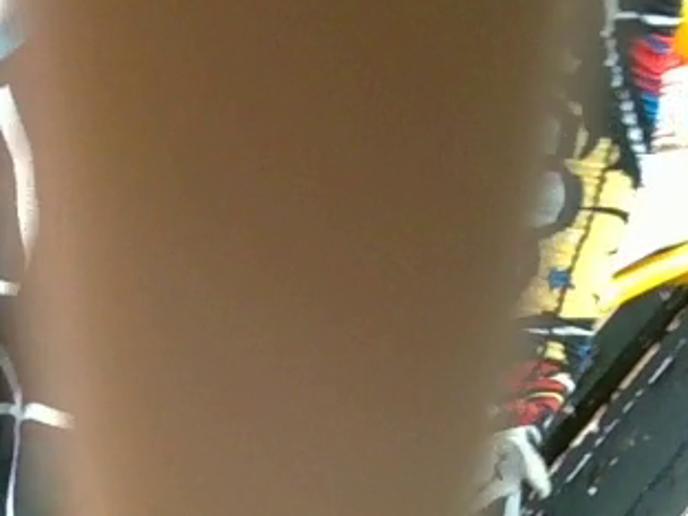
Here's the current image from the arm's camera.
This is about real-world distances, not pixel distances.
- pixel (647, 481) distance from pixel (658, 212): 13.3cm
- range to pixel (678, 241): 40.1cm
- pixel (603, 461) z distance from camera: 45.1cm
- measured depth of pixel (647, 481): 44.9cm
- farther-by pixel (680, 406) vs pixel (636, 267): 6.5cm
